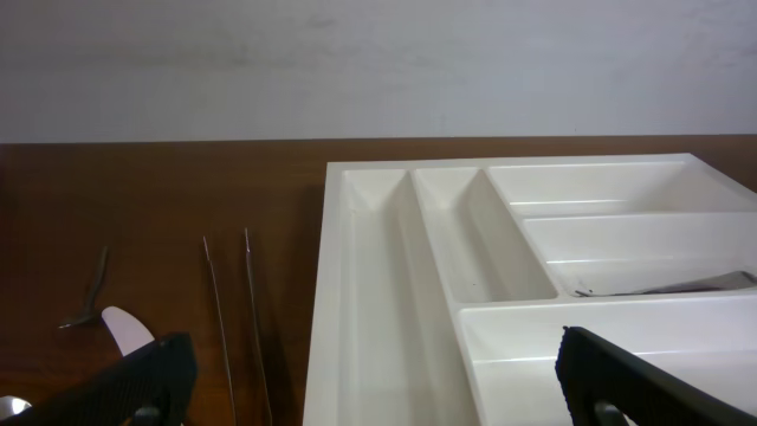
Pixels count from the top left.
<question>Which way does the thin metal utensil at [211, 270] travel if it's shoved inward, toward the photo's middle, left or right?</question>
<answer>right</answer>
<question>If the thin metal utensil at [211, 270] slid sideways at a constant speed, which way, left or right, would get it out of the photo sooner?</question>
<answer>left</answer>
